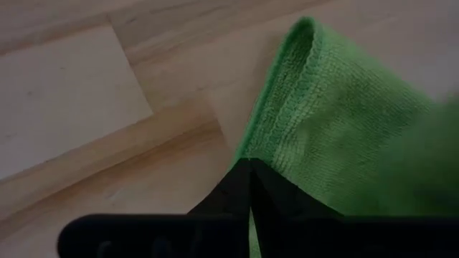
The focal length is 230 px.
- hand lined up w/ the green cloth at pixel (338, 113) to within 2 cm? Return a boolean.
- False
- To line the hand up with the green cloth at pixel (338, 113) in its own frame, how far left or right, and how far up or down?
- 4.3 cm right, 2.5 cm up
